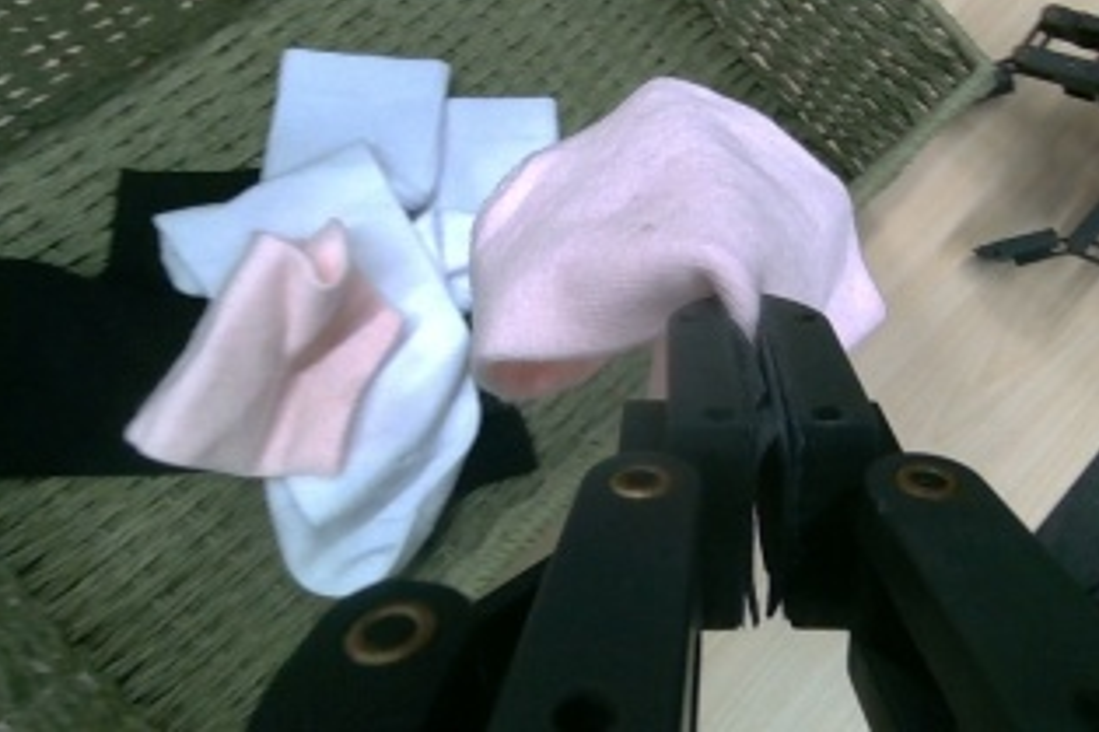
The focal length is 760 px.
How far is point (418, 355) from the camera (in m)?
0.293
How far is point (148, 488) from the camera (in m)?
0.288
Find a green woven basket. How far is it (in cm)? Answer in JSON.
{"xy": [124, 1], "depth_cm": 29.2}
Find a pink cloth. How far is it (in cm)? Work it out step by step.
Position in the image: (253, 404)
Endpoints: (218, 472), (352, 271)
Apparent span = √((352 - 218)² + (472 - 271)²) = 242 px
Physical span ≈ 8.0 cm
Distance = focal length · physical span / apparent span = 760 · 8.0 / 242 = 25.1 cm
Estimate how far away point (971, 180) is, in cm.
40.7
